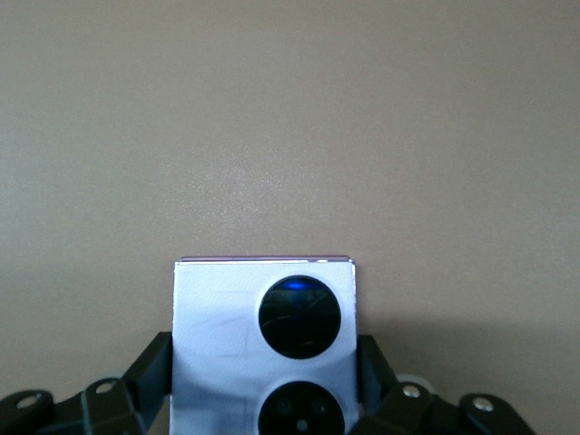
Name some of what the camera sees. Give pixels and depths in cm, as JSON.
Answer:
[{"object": "lilac phone", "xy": [262, 344], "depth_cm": 13.8}]

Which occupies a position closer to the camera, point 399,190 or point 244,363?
point 244,363

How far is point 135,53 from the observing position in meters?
0.18

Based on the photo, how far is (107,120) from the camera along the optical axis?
17.8 centimetres

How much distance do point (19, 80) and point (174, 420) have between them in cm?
18.9

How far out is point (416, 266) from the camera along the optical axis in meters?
0.15

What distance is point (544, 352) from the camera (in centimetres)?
14.6

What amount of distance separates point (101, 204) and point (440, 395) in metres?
0.18

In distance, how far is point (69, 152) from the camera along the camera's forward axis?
0.18 metres

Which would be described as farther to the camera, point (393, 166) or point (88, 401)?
point (393, 166)

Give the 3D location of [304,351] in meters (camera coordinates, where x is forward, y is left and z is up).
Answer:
(0.137, -0.005, -0.052)

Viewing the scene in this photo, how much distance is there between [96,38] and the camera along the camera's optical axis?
18.6 cm

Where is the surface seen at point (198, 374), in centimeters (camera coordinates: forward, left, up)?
(13.8, 3.7, -6.2)

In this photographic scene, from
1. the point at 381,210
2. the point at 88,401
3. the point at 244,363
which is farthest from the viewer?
the point at 381,210

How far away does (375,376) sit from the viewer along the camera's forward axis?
11.9cm

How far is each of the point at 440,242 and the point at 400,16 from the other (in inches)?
4.45

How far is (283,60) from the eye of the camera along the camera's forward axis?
17.5 centimetres

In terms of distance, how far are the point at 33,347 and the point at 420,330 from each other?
17.9cm
